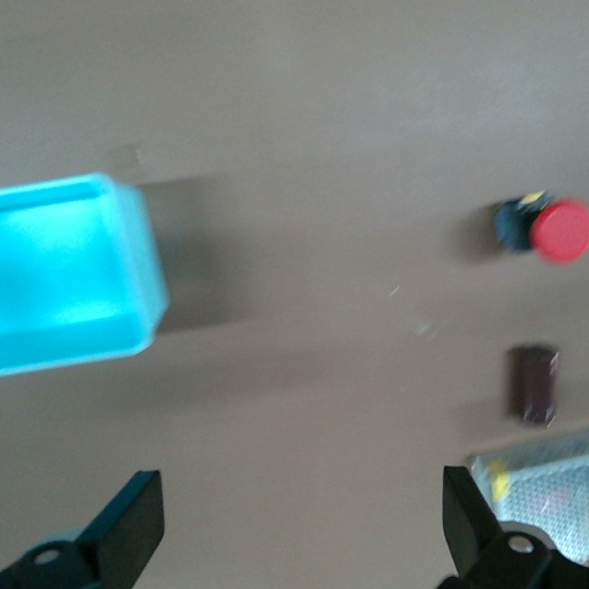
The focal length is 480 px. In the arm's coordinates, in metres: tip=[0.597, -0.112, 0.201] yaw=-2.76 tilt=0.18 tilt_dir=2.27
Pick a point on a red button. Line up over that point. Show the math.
Red button: pixel (565, 227)
Spot straight below the gripper: (305, 310)
Offset right in the picture ≈ 0.163 m
Offset up in the picture ≈ 0.067 m
Picture right, in the arm's axes = (cos(yaw), sin(yaw)) = (cos(-2.76), sin(-2.76)) = (-0.928, -0.372)
Picture up, in the arm's axes = (-sin(yaw), cos(yaw)) = (0.372, -0.928)
Move = offset right × picture right + offset up × picture up = 0.163 × (-0.928, -0.372) + 0.067 × (0.372, -0.928) = (-0.126, -0.123) m
New position = tip + move = (0.597, -0.112) + (-0.126, -0.123) = (0.471, -0.235) m
Distance to move = √((-0.126)² + (-0.123)²) = 0.176 m
Lined up before moving (within 0.02 m)? 0.176 ≥ 0.02, so no
